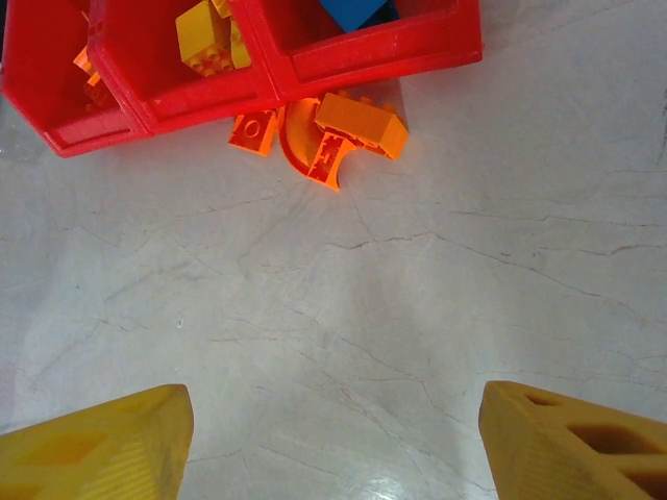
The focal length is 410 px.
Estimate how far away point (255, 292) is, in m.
0.29
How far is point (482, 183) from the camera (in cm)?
23.1
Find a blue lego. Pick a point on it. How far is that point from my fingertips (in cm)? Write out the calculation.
Where the fingertips would meet: pixel (335, 405), depth ≈ 9.3 cm
Blue lego: pixel (360, 16), depth ≈ 23.7 cm
Forward = object depth - fingertip depth = 23.7 - 9.3 = 14.4 cm
Right of the fingertips ≈ 1.7 cm
Down from the fingertips ≈ -17.2 cm
Distance = sqrt(forward^2 + right^2 + down^2) = sqrt(14.4^2 + 1.7^2 + (-17.2)^2) = 22.5 cm
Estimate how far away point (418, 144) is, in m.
0.25
